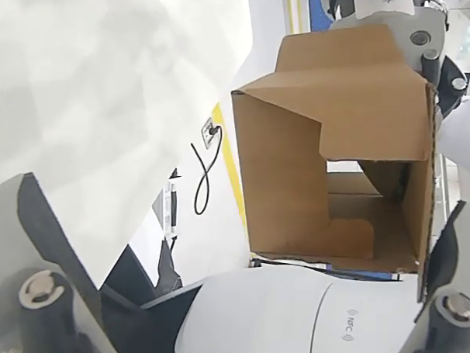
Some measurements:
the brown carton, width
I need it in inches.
3.1
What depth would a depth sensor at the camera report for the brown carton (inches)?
6.5
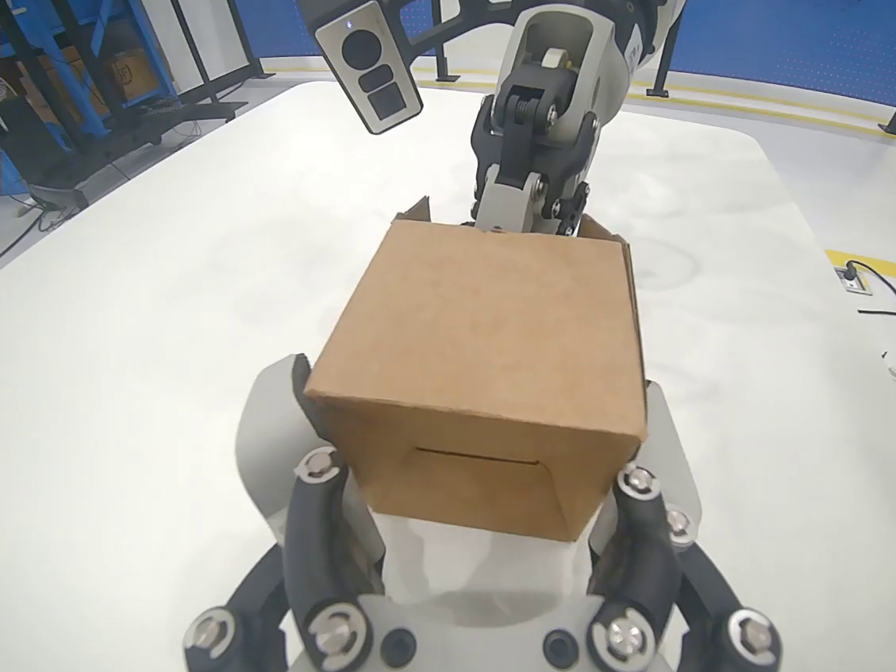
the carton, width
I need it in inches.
3.3
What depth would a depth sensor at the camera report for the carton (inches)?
3.9
